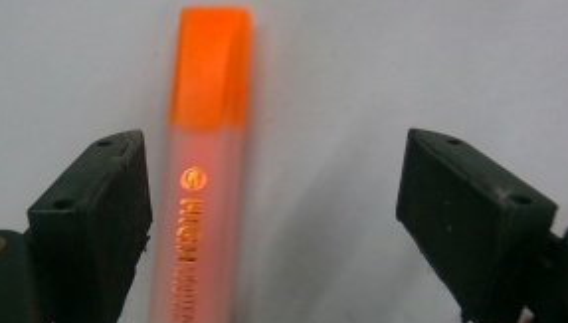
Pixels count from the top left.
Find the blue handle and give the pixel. I can't tell, because I don't see any blue handle.
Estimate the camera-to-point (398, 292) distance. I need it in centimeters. Looks like 13.3 centimetres.
